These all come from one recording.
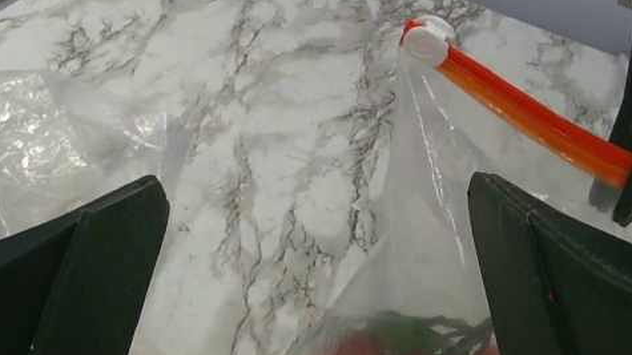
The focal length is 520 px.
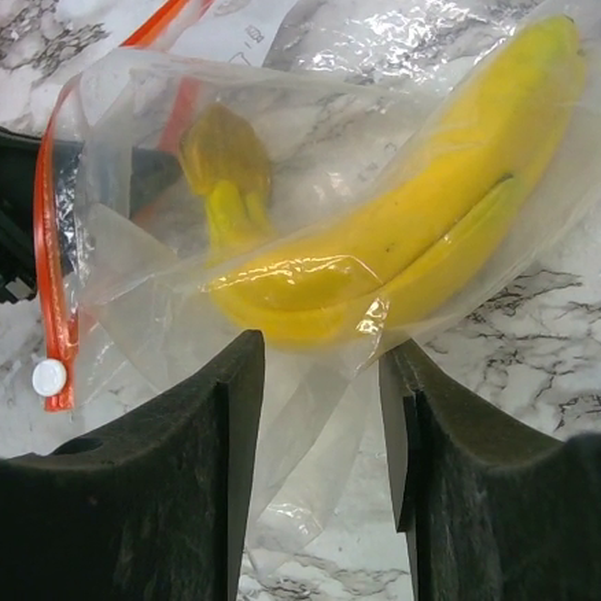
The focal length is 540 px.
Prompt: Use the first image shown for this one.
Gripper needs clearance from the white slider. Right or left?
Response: left

